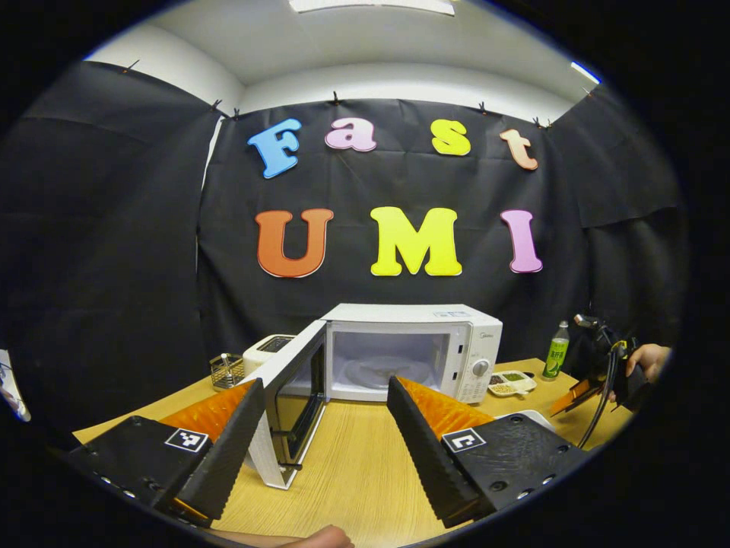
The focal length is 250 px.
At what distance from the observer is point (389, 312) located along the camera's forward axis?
1.941 ft

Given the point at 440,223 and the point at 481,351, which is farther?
the point at 440,223

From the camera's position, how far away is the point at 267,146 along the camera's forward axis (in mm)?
880

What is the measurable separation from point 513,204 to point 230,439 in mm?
1106

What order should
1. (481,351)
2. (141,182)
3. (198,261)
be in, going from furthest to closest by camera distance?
1. (198,261)
2. (141,182)
3. (481,351)

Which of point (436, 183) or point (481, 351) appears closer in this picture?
point (481, 351)

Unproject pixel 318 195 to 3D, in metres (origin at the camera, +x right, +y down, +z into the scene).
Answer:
(-0.174, -0.348, 0.887)

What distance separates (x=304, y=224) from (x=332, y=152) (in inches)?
14.98

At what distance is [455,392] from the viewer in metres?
0.460

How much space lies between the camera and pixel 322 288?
86.4 cm

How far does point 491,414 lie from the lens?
0.416m

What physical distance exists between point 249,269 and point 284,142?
64.9cm

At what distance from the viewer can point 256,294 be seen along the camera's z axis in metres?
0.845

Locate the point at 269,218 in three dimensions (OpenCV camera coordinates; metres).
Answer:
(-0.362, -0.244, 0.862)

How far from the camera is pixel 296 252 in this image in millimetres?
868

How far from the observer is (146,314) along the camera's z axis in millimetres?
577

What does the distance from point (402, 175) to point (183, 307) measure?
104.2cm

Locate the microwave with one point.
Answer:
(408,350)
